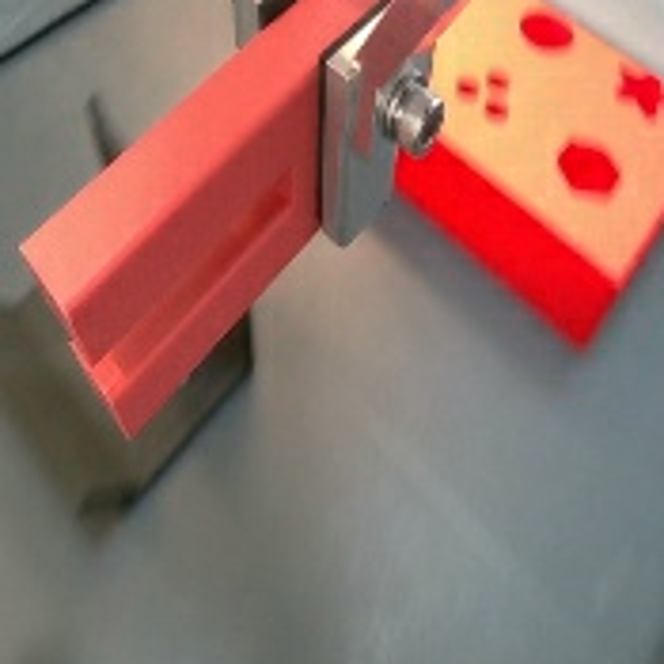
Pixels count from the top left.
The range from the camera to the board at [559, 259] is 0.32 meters.
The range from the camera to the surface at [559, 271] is 0.32 meters.
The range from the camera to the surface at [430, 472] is 0.31 meters.
